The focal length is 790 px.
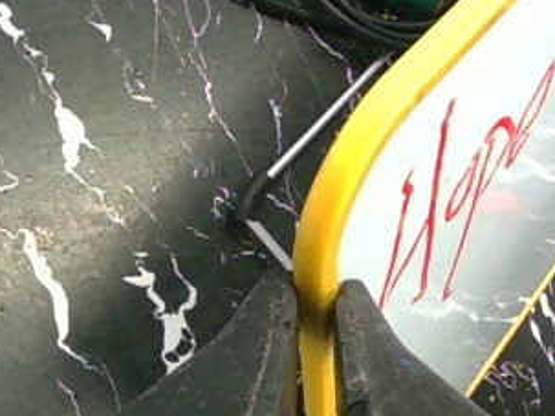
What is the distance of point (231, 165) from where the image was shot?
1.243ft

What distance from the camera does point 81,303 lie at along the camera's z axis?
338mm

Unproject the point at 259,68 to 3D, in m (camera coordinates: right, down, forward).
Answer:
(-0.009, -0.070, 0.396)

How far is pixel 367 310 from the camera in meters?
0.119

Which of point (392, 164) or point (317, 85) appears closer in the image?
point (392, 164)

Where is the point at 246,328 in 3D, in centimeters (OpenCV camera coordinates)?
(-0.4, 1.7, 11.0)

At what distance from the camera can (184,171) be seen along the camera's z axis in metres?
0.369

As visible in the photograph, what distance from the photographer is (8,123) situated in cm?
34.1

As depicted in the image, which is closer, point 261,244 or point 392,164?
point 392,164

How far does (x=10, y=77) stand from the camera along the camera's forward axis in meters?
0.345

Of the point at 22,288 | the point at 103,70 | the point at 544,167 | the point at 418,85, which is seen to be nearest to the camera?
the point at 418,85

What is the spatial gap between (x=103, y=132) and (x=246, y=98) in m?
0.073

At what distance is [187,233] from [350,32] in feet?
0.452

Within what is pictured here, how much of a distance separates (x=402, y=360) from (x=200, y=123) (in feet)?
0.951

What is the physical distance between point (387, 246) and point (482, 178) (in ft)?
0.146

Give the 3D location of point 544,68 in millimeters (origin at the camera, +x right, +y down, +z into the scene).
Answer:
(63, -33, 181)

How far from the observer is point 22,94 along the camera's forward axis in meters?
0.346

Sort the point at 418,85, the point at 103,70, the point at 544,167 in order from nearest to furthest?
the point at 418,85 < the point at 544,167 < the point at 103,70

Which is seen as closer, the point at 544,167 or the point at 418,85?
the point at 418,85

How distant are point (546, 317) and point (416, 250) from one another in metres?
0.299

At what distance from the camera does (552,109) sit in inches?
8.19

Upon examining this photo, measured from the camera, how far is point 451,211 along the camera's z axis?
17.8cm

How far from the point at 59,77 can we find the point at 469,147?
0.238 meters
